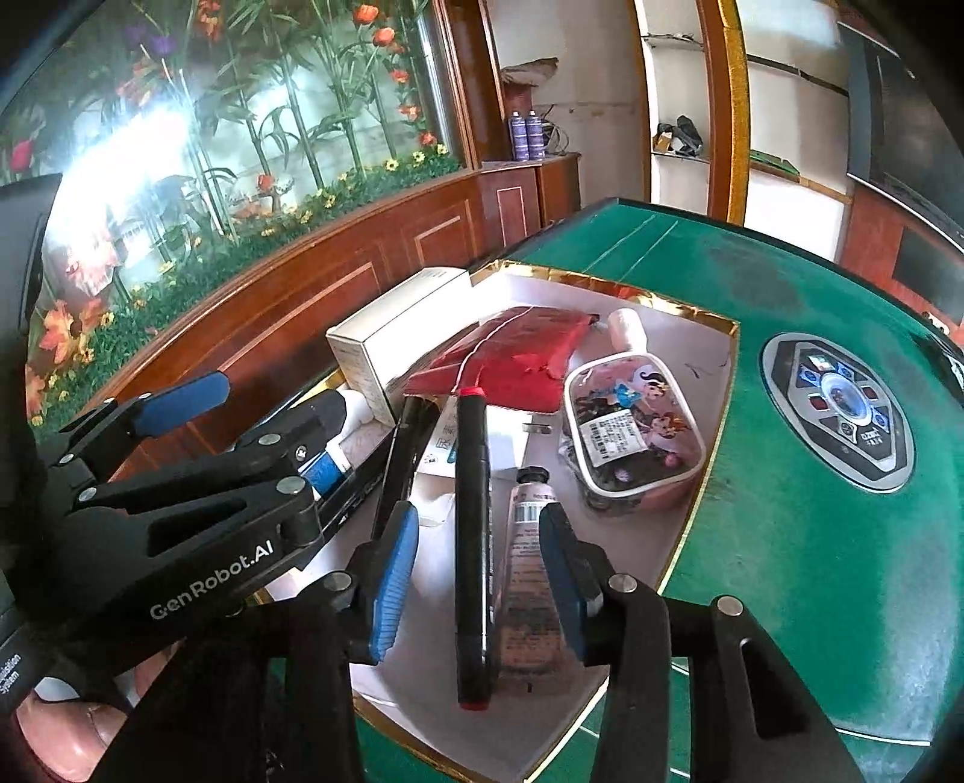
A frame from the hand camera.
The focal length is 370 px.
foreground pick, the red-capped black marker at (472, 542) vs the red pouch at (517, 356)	red-capped black marker
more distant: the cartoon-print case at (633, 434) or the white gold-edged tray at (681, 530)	cartoon-print case
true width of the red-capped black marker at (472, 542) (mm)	14
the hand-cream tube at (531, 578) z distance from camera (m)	0.156
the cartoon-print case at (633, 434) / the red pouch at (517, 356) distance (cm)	7.3
